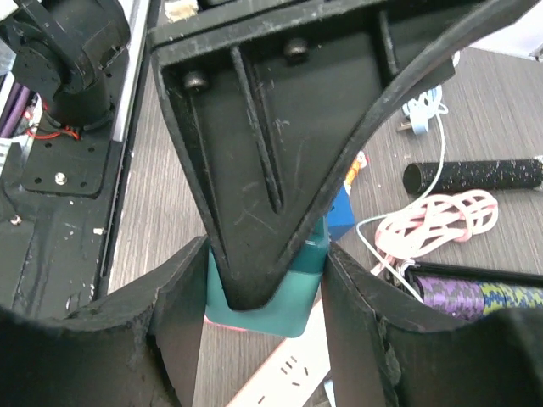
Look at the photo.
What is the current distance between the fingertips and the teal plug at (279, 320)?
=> 1.2 in
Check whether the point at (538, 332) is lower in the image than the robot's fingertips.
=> yes
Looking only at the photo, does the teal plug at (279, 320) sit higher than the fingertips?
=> no
